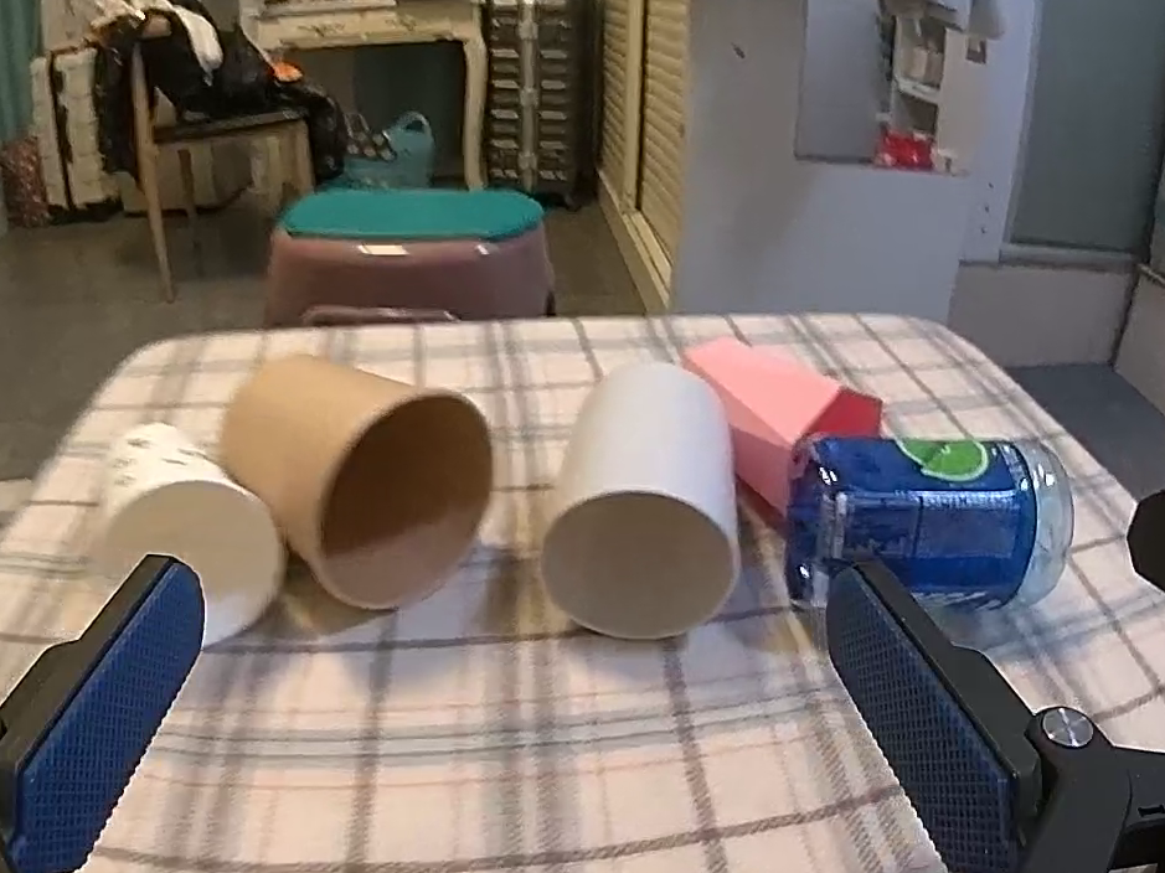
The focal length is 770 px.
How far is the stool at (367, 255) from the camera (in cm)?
88.7
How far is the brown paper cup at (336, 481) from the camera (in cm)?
31.6
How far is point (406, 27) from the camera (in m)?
2.19
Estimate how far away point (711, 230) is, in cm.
132.9
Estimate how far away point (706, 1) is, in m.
1.14
